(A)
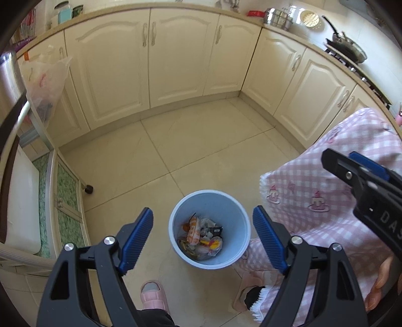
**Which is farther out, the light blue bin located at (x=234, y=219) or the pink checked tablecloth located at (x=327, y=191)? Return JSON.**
{"answer": "light blue bin"}

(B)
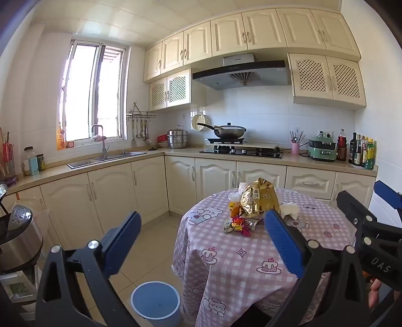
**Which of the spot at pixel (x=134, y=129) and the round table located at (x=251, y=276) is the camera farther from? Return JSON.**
{"answer": "spot at pixel (x=134, y=129)"}

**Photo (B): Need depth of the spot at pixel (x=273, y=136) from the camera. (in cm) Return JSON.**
{"answer_cm": 152.6}

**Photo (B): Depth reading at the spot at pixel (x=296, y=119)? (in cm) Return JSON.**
{"answer_cm": 134.7}

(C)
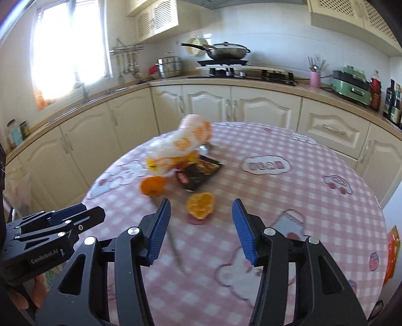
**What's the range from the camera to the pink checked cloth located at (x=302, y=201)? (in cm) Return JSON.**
{"answer_cm": 18.9}

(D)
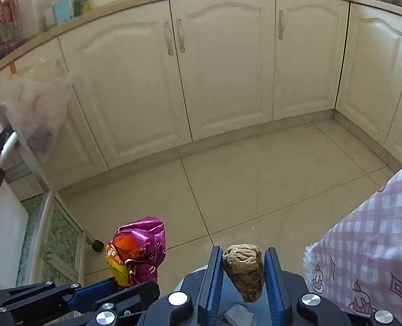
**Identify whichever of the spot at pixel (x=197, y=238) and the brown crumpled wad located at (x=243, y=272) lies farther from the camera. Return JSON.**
{"answer": "spot at pixel (x=197, y=238)"}

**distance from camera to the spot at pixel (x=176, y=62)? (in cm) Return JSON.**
{"answer_cm": 90.0}

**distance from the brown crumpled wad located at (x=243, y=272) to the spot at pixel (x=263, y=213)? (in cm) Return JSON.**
{"answer_cm": 82.5}

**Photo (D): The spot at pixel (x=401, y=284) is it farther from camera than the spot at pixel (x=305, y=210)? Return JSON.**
{"answer": false}

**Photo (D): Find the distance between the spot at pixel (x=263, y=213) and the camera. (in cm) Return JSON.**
{"answer_cm": 88.4}

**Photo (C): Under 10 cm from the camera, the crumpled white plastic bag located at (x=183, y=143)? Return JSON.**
{"answer": false}

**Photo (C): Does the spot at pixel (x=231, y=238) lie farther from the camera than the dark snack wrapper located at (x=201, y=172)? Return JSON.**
{"answer": false}

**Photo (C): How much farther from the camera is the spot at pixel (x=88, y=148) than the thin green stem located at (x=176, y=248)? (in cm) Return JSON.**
{"answer_cm": 82.3}

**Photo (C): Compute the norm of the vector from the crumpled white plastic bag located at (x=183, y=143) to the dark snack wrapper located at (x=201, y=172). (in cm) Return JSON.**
{"answer_cm": 6.4}

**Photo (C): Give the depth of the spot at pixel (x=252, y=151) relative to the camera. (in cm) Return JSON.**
{"answer_cm": 30.5}

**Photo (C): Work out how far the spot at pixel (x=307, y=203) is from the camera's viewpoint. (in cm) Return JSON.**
{"answer_cm": 18.4}

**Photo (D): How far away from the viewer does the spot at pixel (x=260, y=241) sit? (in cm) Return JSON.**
{"answer_cm": 79.2}

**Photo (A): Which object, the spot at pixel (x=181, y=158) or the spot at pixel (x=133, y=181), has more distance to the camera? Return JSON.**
{"answer": "spot at pixel (x=181, y=158)"}

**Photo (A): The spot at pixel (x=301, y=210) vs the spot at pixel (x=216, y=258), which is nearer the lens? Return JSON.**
{"answer": "spot at pixel (x=301, y=210)"}

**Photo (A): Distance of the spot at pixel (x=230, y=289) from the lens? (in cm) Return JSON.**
{"answer_cm": 51.7}

